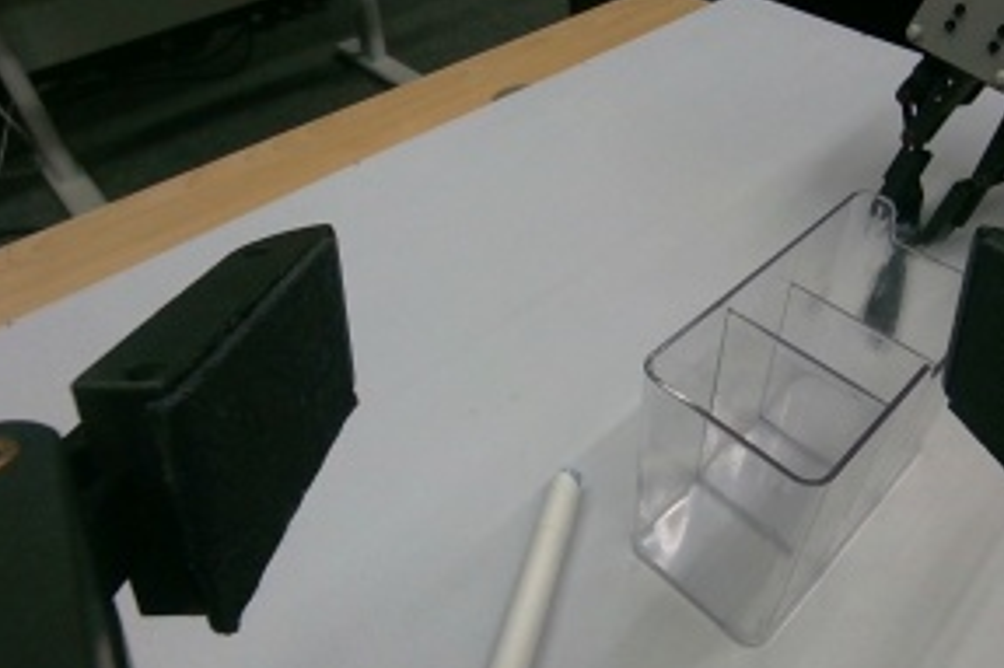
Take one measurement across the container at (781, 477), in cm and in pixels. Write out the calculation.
Real size: about 15.1 cm
Edges: (654, 567), (904, 253)
Size in the image = sqrt((904 - 654)^2 + (567 - 253)^2) = 401 px
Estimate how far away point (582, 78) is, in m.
0.56
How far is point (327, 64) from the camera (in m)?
2.06
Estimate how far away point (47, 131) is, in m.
1.51
